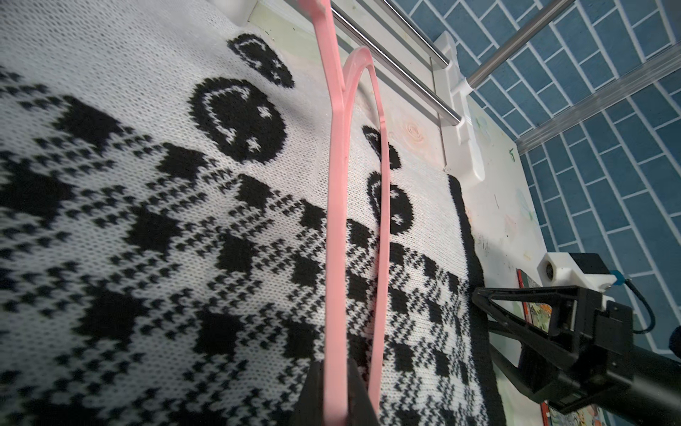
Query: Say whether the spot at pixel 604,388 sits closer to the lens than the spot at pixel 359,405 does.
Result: no
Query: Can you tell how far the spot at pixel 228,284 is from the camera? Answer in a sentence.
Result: In this image, the depth of the spot at pixel 228,284 is roughly 134 millimeters.
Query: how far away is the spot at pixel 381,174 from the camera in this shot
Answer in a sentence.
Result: The camera is separated from the spot at pixel 381,174 by 234 millimeters.
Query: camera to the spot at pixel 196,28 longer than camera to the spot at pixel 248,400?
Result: yes
